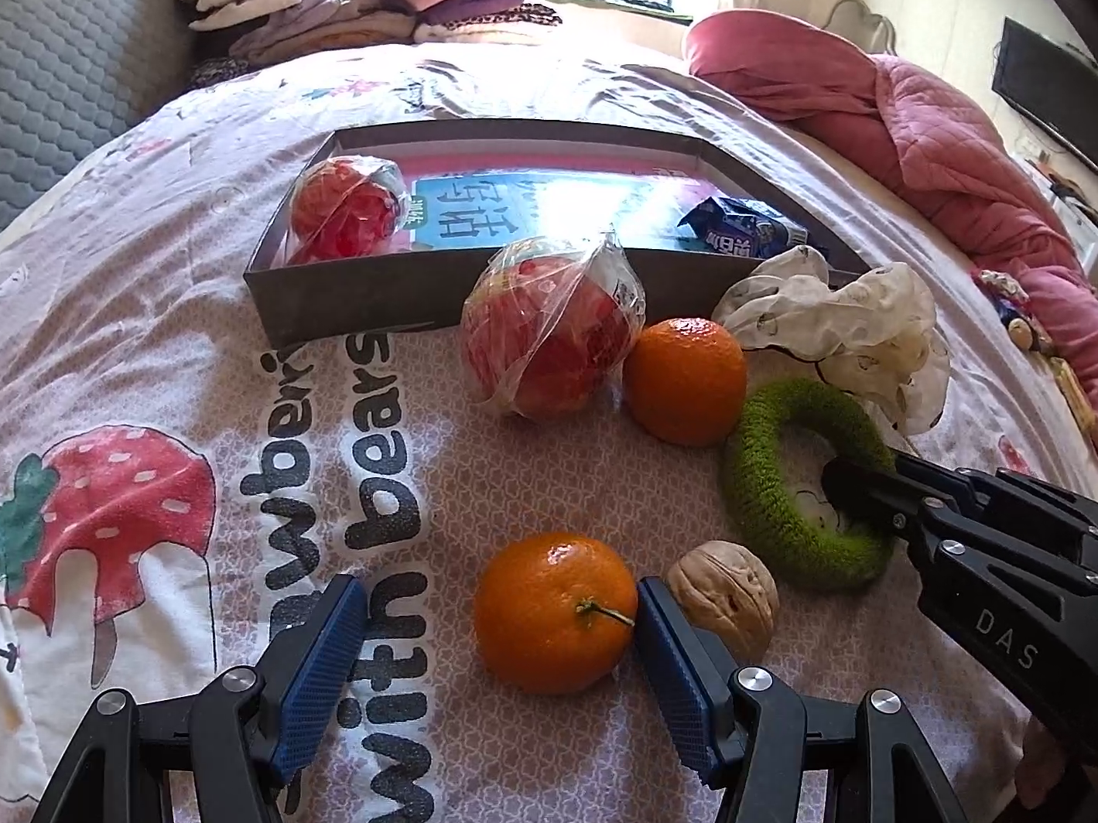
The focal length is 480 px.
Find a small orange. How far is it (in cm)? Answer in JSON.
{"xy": [555, 599], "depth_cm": 9.8}
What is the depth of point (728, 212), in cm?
21.2
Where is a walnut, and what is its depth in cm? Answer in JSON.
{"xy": [723, 585], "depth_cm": 10.2}
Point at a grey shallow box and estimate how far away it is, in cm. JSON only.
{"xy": [417, 289], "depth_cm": 16.3}
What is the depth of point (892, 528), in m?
0.11
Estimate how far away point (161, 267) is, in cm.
20.7
